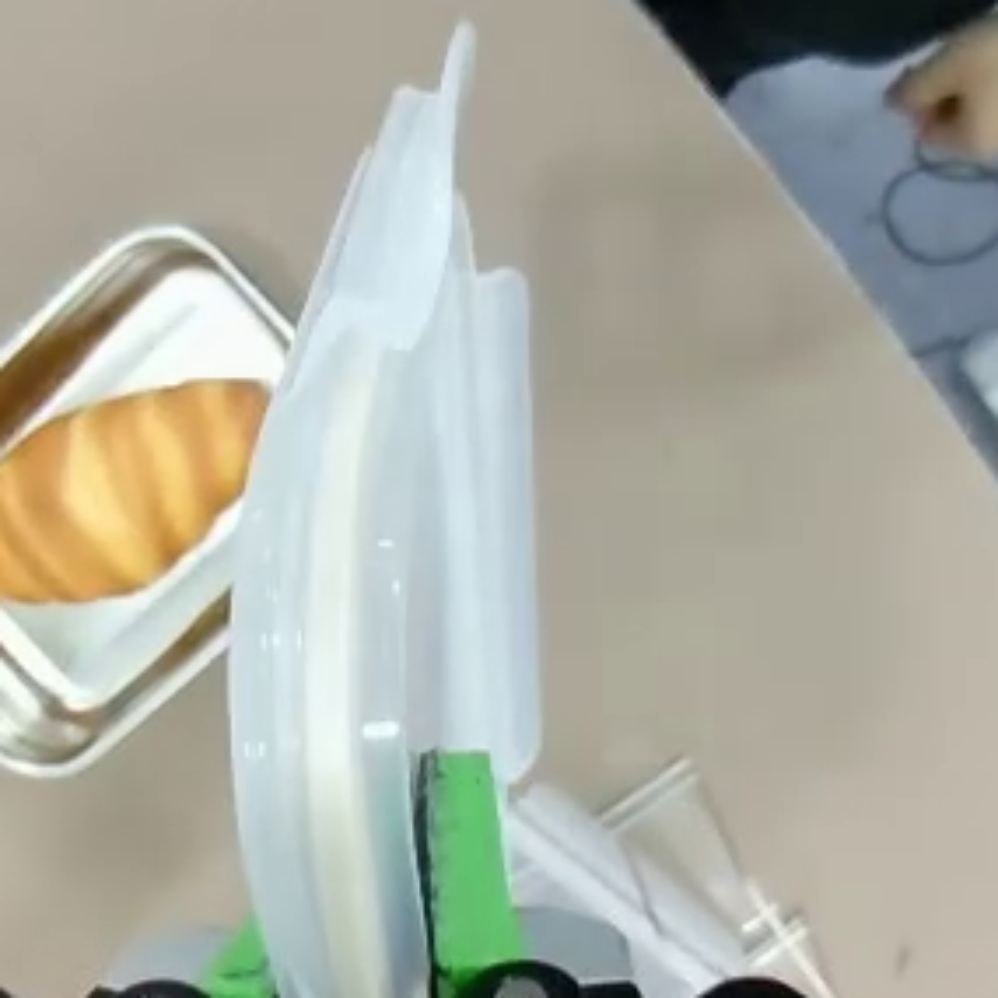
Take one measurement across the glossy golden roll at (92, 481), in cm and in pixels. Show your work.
Physical span ≈ 6.6 cm
Edges: (79, 412), (115, 594)
Span in the image = sqrt((115 - 79)^2 + (594 - 412)^2) = 186 px
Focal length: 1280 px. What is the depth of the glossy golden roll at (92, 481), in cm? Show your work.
Distance from the camera = focal length * physical span / span in the image = 1280 * 6.6 / 186 = 45.4 cm
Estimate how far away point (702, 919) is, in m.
0.498
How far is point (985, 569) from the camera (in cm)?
47.2
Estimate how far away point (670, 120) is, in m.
0.448
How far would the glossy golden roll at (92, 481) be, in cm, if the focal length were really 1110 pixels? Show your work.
Distance from the camera = focal length * physical span / span in the image = 1110 * 6.6 / 186 = 39.4 cm
